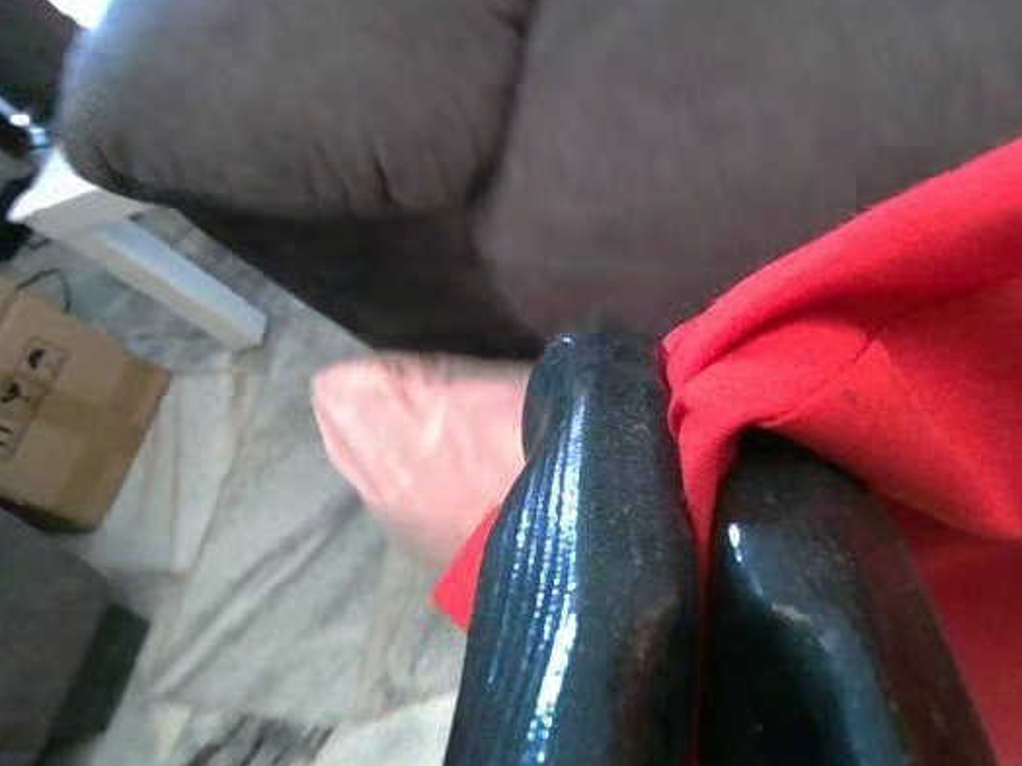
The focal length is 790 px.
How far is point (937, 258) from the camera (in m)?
0.063
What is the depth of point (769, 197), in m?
0.441
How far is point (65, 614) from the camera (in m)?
0.827
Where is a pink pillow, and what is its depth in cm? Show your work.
Pixel: (418, 427)
Edges: (409, 546), (421, 356)
Span in the image = √((421 − 409)² + (546 − 356)²) = 190 px
Real span ≈ 14.7 cm
Depth = focal length × real span ÷ span in the image = 790 × 14.7 ÷ 190 = 61.1 cm
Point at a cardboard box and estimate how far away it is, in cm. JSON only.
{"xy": [71, 404], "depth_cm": 103.2}
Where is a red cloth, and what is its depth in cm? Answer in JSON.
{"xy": [1003, 345], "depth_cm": 6.4}
